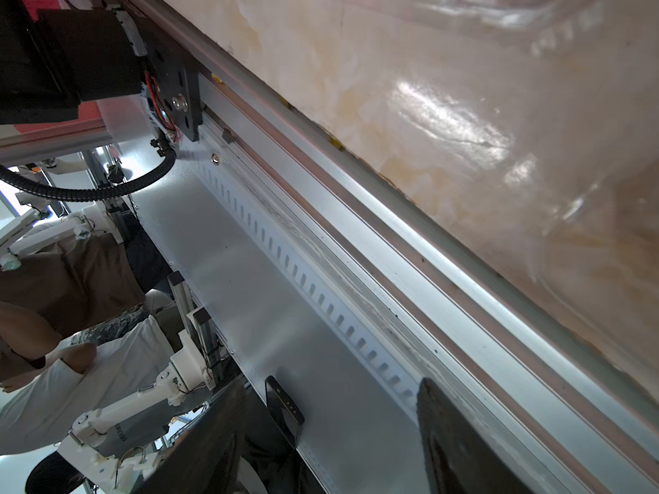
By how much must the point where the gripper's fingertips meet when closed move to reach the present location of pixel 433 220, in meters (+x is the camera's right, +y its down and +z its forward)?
(0.047, -0.060, 0.028)

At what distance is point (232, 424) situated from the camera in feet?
0.278

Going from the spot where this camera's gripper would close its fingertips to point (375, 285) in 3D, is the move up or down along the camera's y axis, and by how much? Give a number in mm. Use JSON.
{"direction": "up", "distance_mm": 28}

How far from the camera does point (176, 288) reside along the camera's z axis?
0.657 meters

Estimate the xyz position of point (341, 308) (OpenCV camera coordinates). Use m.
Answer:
(0.009, 0.043, 0.206)

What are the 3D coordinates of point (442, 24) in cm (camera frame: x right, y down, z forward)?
(3.7, -6.9, 9.1)

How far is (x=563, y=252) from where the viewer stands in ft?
0.312

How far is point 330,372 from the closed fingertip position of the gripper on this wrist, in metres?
0.177

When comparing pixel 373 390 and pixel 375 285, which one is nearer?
pixel 375 285

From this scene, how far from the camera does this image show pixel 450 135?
0.341ft

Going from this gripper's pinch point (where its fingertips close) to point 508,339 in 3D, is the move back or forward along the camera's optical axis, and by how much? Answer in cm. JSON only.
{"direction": "forward", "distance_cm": 2.7}

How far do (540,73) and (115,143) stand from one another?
709mm

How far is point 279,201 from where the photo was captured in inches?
8.17

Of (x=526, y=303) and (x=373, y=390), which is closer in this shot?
(x=526, y=303)

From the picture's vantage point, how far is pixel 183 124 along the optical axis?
0.248 m

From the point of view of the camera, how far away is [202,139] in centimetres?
25.3

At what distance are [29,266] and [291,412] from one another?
1.291 metres

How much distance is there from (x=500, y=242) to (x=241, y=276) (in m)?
0.279

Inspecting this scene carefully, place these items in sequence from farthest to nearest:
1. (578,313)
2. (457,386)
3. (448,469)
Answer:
1. (457,386)
2. (578,313)
3. (448,469)

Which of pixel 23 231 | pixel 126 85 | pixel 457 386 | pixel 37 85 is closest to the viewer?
pixel 457 386

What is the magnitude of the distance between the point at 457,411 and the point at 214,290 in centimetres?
42.6

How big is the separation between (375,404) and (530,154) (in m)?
0.205

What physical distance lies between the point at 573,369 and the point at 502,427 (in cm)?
5.6

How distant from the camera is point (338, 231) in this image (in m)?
0.173

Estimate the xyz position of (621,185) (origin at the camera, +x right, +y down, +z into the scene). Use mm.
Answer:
(82, -16, 79)

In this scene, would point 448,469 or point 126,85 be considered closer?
point 448,469

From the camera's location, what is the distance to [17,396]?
0.798 metres
